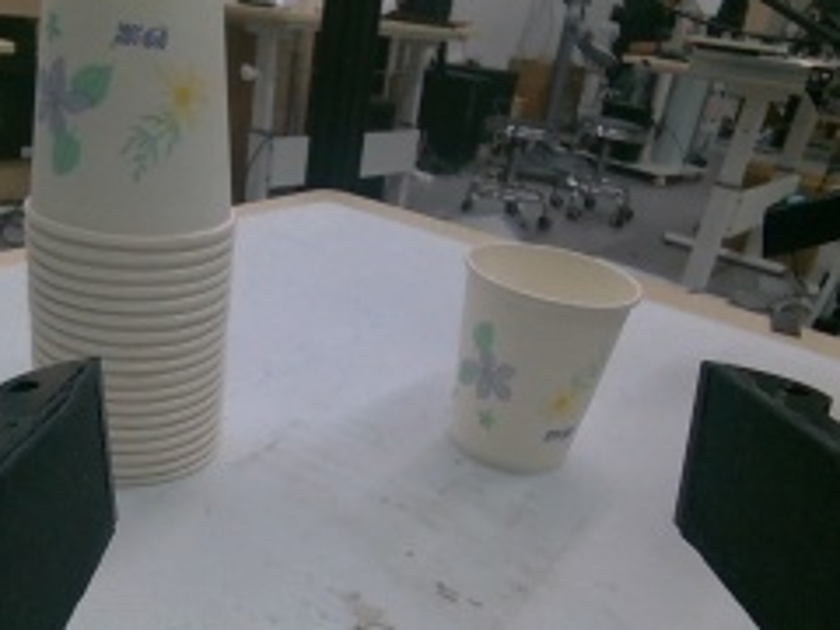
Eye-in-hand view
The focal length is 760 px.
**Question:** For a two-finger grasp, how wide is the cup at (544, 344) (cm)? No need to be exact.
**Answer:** 6 centimetres

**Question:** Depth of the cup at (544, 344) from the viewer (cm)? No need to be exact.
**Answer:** 29 centimetres

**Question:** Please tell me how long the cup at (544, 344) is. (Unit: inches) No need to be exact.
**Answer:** 4 inches

